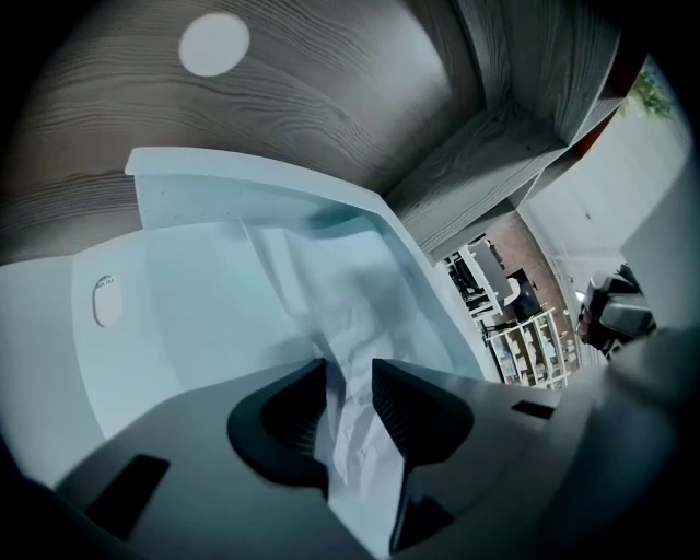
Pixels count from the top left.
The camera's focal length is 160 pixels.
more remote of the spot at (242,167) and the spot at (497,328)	the spot at (497,328)
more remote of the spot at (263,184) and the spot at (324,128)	the spot at (324,128)
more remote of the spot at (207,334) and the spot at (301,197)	the spot at (301,197)
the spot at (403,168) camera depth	0.237 m
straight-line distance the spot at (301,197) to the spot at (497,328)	4.777 m
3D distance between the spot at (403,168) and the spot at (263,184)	0.251 m
